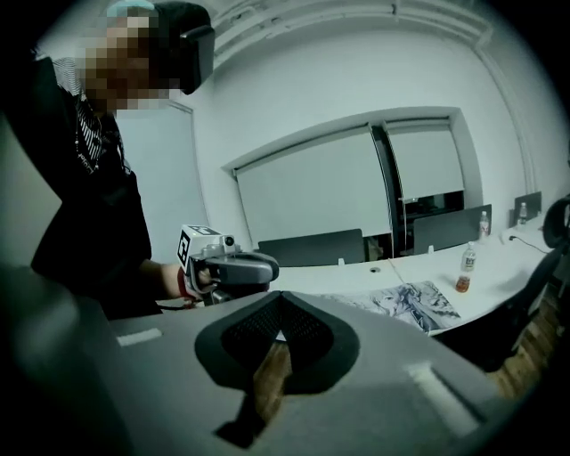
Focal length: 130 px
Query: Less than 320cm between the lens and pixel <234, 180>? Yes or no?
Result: yes
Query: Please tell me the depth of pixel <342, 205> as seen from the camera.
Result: 97.2cm
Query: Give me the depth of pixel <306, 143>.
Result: 98.3cm
